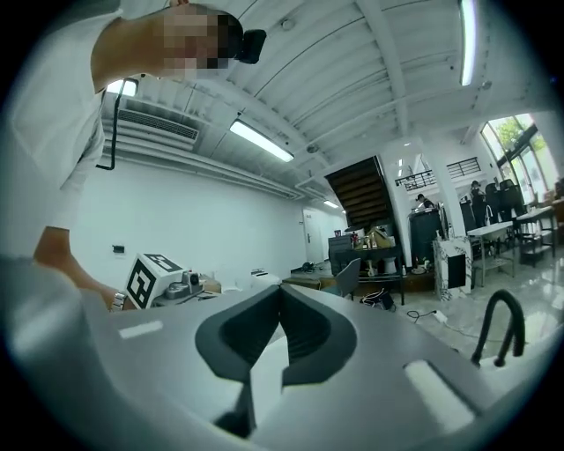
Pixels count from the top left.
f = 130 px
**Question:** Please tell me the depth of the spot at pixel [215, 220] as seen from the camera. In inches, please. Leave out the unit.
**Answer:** 96

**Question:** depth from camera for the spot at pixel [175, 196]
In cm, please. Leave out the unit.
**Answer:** 197

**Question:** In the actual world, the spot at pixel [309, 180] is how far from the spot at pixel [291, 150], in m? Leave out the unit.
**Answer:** 0.91

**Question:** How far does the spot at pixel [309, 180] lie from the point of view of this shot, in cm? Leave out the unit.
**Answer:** 304

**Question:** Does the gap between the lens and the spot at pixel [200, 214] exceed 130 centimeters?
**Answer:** Yes.

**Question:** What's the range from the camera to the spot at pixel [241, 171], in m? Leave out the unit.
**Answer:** 2.50

